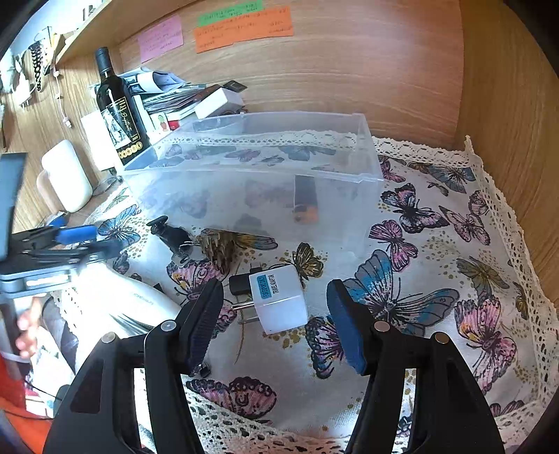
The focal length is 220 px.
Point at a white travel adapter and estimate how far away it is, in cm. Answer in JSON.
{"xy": [279, 302], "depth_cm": 11.2}
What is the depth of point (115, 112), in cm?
26.2
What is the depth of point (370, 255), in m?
0.17
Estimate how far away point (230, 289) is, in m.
0.16
